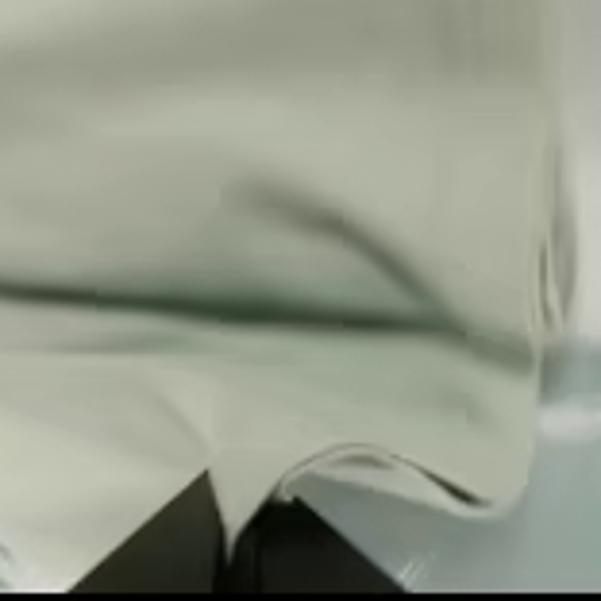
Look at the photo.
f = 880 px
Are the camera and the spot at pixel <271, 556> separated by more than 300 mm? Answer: no
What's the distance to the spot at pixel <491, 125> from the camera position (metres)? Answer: 0.225
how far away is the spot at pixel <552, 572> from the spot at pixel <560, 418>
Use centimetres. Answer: 4.8
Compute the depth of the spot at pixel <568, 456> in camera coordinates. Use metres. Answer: 0.242
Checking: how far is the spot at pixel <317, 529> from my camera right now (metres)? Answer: 0.156
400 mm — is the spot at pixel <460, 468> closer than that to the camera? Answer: yes
